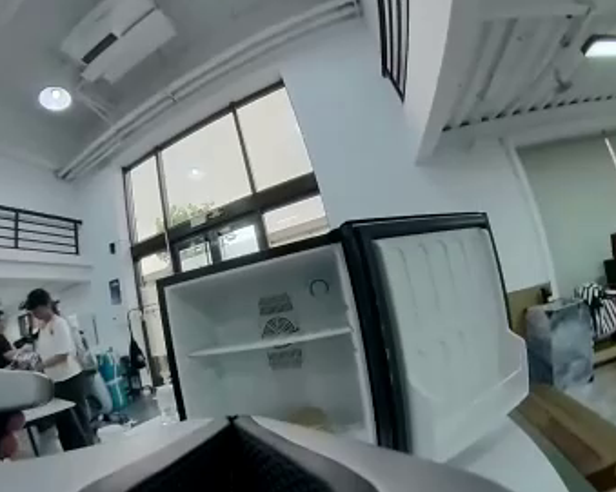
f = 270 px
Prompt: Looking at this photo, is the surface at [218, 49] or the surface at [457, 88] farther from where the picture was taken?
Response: The surface at [218, 49]

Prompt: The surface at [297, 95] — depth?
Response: 12.3 ft

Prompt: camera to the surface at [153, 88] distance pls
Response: 12.8 ft

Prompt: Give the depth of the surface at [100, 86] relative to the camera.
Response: 11.6 ft

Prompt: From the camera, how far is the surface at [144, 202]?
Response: 14.9 ft

